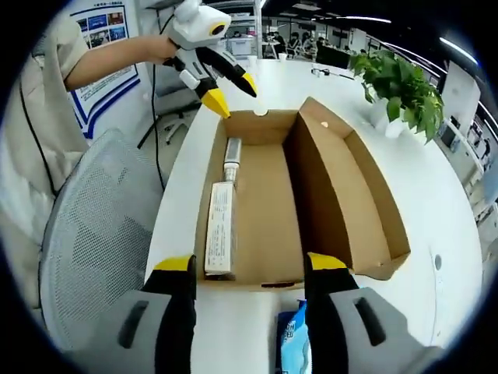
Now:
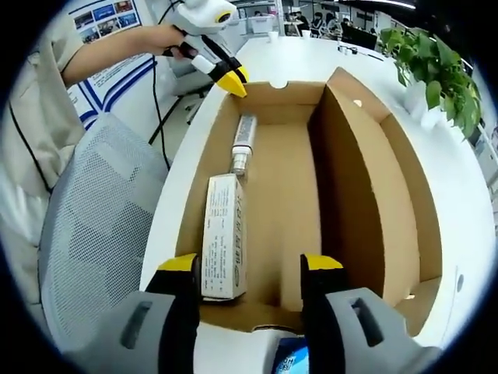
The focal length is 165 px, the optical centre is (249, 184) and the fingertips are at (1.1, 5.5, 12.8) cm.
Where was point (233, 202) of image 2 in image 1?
[230, 202]
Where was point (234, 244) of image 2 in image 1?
[231, 233]
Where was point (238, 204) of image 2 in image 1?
[233, 205]
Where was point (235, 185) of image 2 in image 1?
[232, 190]
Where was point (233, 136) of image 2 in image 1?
[224, 154]
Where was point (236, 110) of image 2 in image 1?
[225, 132]
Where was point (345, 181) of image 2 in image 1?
[314, 186]
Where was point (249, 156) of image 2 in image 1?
[237, 170]
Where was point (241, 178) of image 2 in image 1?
[234, 186]
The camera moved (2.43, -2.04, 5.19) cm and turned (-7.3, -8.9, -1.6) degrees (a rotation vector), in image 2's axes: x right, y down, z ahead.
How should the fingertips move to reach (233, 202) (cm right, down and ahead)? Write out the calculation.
In image 1: (230, 202)
Lens distortion: small
Without the rotation = (230, 202) rotated by (7.3, 8.9, 1.6) degrees = (256, 181)
Parallax in x = 256 - 233 = 23 px
Pixels from centre = 256 - 249 = 7 px
Depth = (focal length * move right - pixels from centre * move ahead) / parallax = (165 * 2.43 - 7 * 5.19) / 23 = (400.95 - 36.33) / 23 = 364.62 / 23 = 15.9 cm
Right of the camera = (x - centre x) * depth / focal length = (233 - 249) * 15.9 / 165 = -1.5 cm
Down from the camera = (y - centre y) * depth / focal length = (202 - 184) * 15.9 / 165 = 1.7 cm
Offset = (right, down, depth) - fingertips = (-1.5, 1.7, 15.9) - (1.1, 5.5, 12.8) = (-2.6, -3.8, 3.1) cm
Between the fingers? no
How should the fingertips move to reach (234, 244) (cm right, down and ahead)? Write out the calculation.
In image 1: (231, 233)
Lens distortion: small
Without the rotation = (231, 233) rotated by (7.3, 8.9, 1.6) degrees = (256, 210)
Parallax in y = 210 - 244 = -34 px
Pixels from centre = 210 - 184 = 26 px
Depth = (focal length * move down - pixels from centre * move ahead) / parallax = (165 * (-2.04) - 26 * 5.19) / (-34) = (-336.6 - 134.94) / (-34) = -471.54 / (-34) = 13.9 cm
Right of the camera ≈ -1.3 cm
Down from the camera ≈ 5.4 cm
Offset = (right, down, depth) - fingertips = (-1.3, 5.4, 13.9) - (1.1, 5.5, 12.8) = (-2.4, -0.1, 1.1) cm
Between the fingers? maybe
